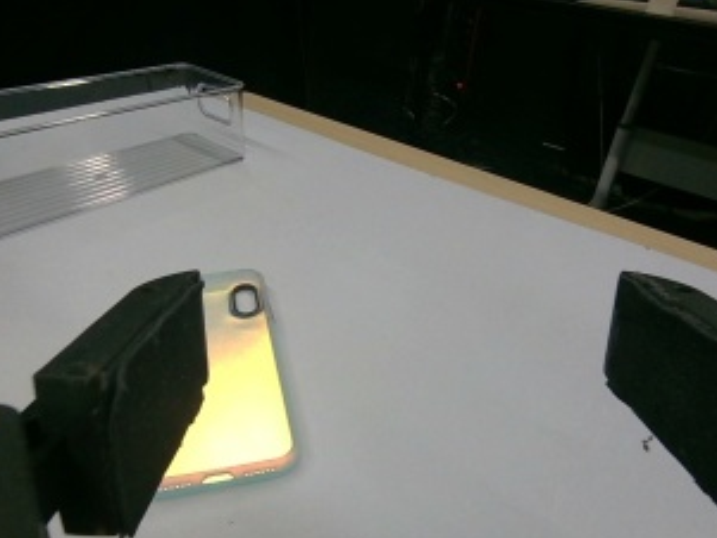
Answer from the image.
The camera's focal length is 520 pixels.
Question: How far off is the spot at pixel (x=337, y=465) from whoever took this picture? Answer in a sentence.
Answer: That's 23.1 cm.

Question: Using depth, how far is the spot at pixel (x=398, y=524) from the spot at pixel (x=496, y=489)? Tell me briefly.
Answer: roughly 4.7 cm

Question: distance between the spot at pixel (x=418, y=144) and the spot at pixel (x=334, y=465)? Tell me briefly.
Answer: Close to 182.8 cm.

Question: How much farther away does the spot at pixel (x=308, y=255) sit than the spot at pixel (x=398, y=524)? Tell me briefly.
Answer: About 16.2 cm.

Question: what is distance of the spot at pixel (x=267, y=451) to the camera
Tell me briefly.
Answer: 23.5 cm.

